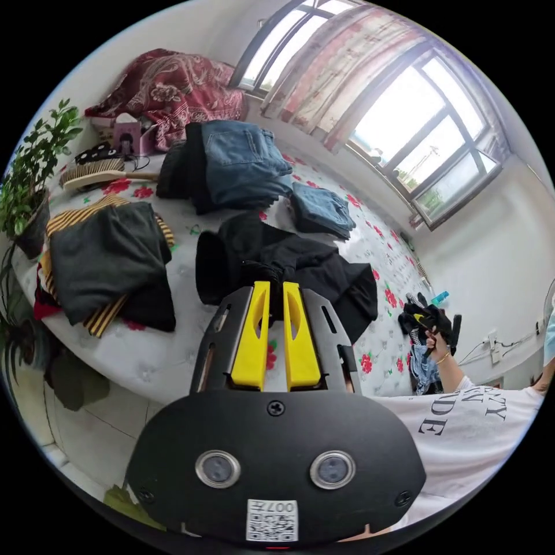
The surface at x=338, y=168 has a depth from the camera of 1.46 m.
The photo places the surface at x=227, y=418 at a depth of 0.04 m.
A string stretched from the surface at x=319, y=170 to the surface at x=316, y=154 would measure 0.20 m.
